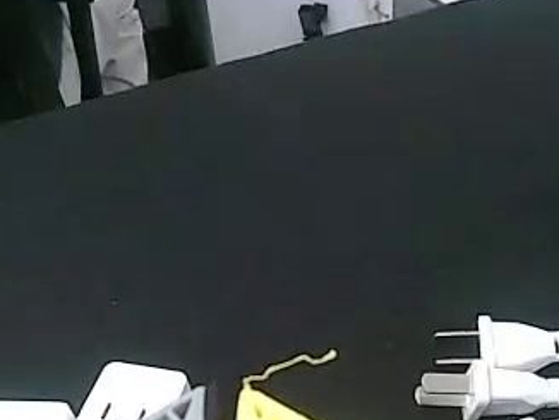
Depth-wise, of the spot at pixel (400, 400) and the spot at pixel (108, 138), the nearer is the spot at pixel (400, 400).
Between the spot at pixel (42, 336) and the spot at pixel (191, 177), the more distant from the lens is the spot at pixel (191, 177).
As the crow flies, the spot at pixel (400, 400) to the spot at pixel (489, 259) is 3.7 in.
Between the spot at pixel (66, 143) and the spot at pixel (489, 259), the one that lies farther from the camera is the spot at pixel (66, 143).
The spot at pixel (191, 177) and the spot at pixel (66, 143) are 3.9 in apart.
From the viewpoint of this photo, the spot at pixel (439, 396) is 11.5 in away.
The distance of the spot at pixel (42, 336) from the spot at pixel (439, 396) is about 7.1 in.
